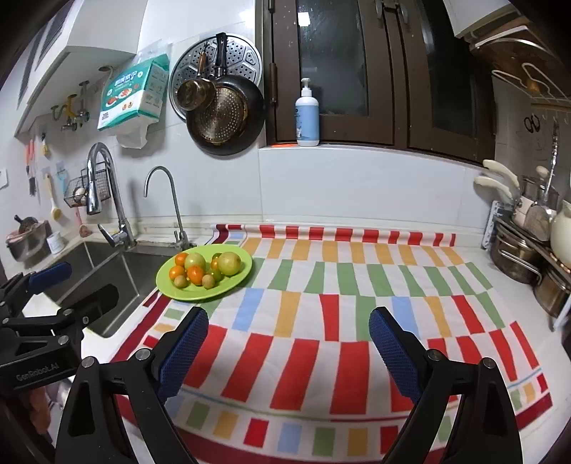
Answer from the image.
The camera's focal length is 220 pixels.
farther of the surface at x=472, y=177 and the surface at x=300, y=347: surface at x=472, y=177
distance the surface at x=414, y=172 to the surface at x=472, y=177 (mm): 205
the surface at x=422, y=104 depth estimate (mm): 442
the surface at x=414, y=172 distance from viewpoint (mm): 486
straight-line distance the surface at x=329, y=419 to the surface at x=300, y=347 (mm): 118
lens-to-surface at x=217, y=164 distance (mm): 565
farther from camera (the surface at x=329, y=419 vs the surface at x=280, y=132): surface at x=280, y=132
